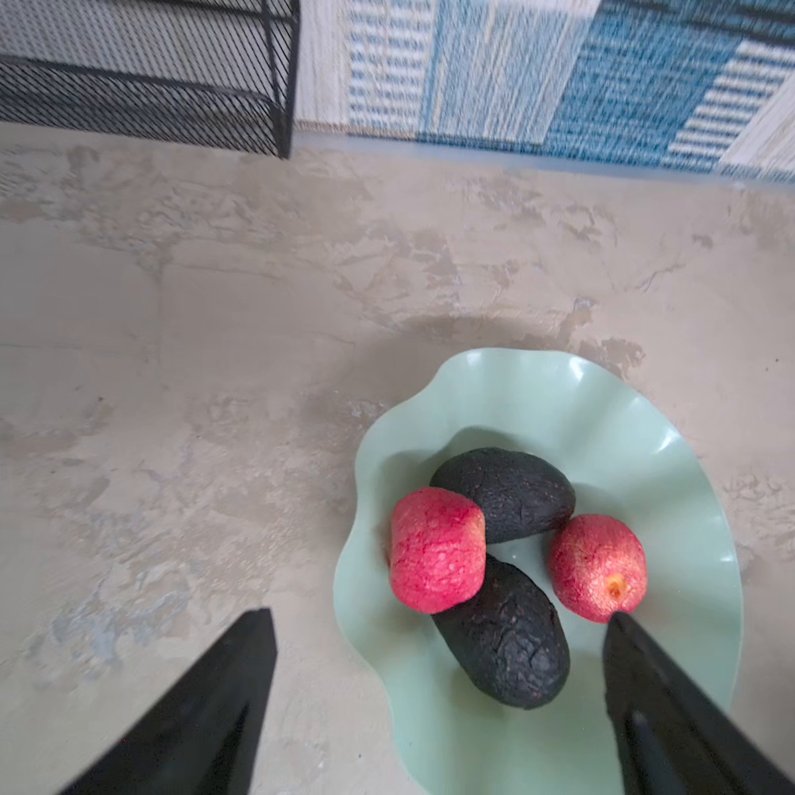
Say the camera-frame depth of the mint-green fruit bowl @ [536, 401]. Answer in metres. It's 0.297 metres away.
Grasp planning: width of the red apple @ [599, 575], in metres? I'd say 0.054 metres.
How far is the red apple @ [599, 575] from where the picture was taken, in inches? Approximately 9.9 inches.
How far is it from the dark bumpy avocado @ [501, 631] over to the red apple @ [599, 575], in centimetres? About 6.6 centimetres.
